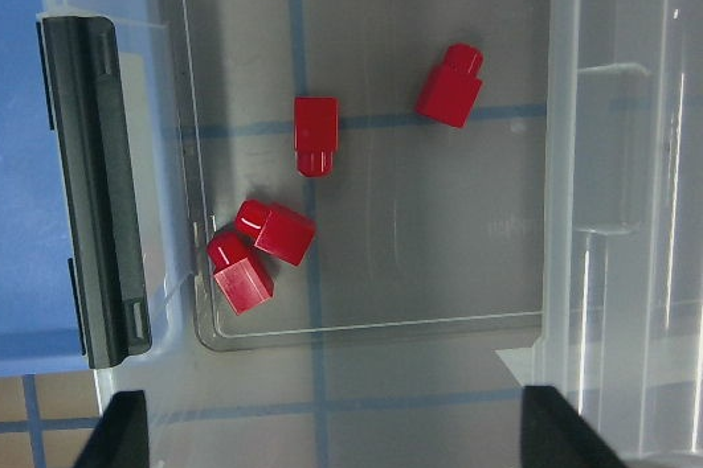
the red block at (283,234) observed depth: 440 mm.
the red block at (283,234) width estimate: 34 mm.
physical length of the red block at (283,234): 57 mm.
